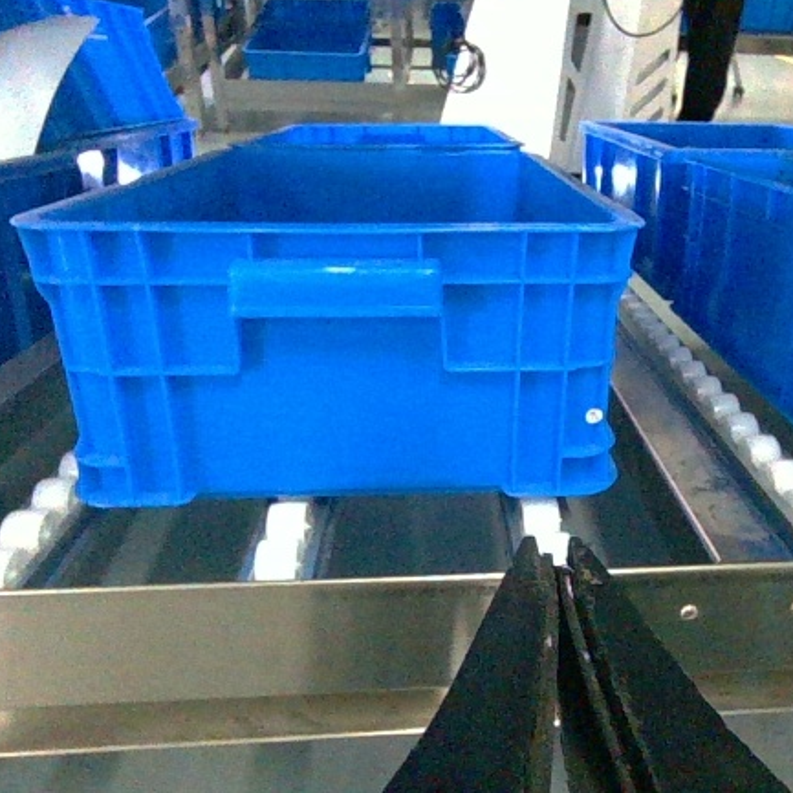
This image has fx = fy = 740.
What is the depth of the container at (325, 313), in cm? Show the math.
True span ≈ 28.9 cm
Edges: (54, 320), (618, 306)
Span in the image = √((618 - 54)² + (320 - 306)²) = 564 px
Depth = focal length × true span / span in the image = 740 × 28.9 / 564 = 37.9 cm
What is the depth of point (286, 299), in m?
0.36
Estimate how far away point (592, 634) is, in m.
0.08
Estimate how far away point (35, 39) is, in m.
0.68
